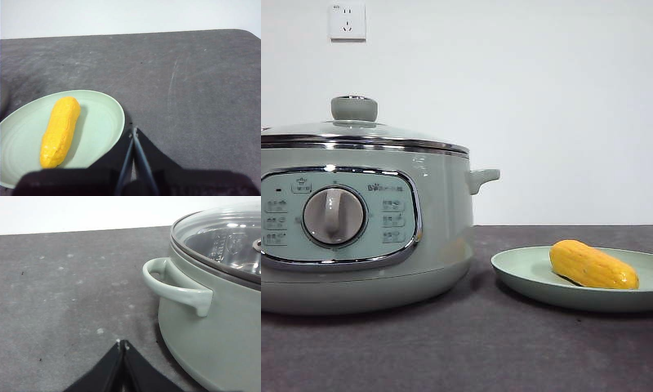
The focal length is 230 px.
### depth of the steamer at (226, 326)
~18.3 cm

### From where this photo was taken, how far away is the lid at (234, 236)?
~33.1 cm

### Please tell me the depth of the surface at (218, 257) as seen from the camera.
~33.2 cm

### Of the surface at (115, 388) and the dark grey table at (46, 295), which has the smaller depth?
The surface at (115, 388)

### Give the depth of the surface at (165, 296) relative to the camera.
~19.2 cm

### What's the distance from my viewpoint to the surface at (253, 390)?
~18.4 cm

